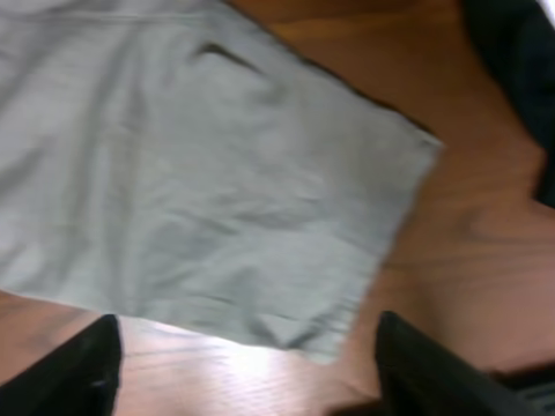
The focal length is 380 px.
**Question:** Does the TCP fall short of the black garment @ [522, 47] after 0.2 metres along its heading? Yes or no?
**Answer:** yes

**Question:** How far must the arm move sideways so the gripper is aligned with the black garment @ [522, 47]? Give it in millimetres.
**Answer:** right by 248 millimetres

